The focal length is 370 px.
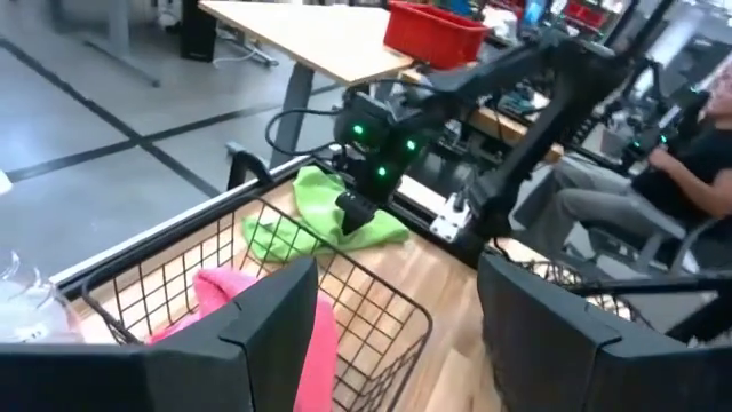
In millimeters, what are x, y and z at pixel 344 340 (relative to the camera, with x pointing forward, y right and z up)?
(509, -32, -180)

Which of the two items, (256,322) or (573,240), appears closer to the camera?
(256,322)

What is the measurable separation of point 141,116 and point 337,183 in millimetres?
2080

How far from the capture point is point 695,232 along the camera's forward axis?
1771 millimetres

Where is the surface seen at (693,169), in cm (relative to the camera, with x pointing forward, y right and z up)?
(159.1, 141.2, 17.0)

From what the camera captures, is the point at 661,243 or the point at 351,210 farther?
the point at 661,243

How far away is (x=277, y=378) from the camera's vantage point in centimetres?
7.2

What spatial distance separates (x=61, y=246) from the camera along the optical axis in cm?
141.8

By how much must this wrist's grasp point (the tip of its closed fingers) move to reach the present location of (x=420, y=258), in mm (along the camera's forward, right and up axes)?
(590, 88, -73)

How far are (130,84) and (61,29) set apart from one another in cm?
90.2

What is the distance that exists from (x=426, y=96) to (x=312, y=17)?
1772 millimetres

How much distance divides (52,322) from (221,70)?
10.945ft

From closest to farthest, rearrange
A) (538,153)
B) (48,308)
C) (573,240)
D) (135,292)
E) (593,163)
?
(48,308)
(135,292)
(538,153)
(593,163)
(573,240)

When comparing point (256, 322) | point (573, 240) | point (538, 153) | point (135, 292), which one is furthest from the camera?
point (573, 240)

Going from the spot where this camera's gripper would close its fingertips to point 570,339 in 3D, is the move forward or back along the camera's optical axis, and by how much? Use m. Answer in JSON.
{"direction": "back", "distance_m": 0.043}

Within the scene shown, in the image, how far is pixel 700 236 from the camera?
5.978 feet

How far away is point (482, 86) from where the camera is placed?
508 mm

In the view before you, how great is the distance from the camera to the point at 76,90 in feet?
7.386

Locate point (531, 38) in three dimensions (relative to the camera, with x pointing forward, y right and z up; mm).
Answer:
(509, 226, 236)

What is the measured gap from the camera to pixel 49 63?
238.2cm

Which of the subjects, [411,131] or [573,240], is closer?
[411,131]

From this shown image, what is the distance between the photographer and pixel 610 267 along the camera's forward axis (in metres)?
2.055

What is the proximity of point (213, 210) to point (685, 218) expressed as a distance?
2170 millimetres

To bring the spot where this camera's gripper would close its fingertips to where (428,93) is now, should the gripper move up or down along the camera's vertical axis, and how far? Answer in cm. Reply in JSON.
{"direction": "up", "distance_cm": 17.7}

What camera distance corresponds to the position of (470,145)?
9.173ft

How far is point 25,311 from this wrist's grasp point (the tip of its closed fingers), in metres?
0.310

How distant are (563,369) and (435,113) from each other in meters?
0.470
